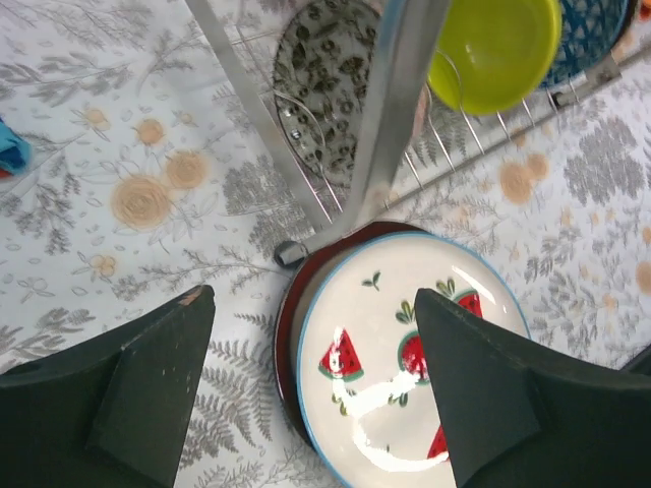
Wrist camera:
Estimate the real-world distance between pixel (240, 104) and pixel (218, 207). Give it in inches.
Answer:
3.6 inches
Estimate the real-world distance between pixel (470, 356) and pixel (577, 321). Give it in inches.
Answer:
16.2 inches
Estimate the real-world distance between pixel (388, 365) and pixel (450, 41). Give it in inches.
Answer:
11.0 inches
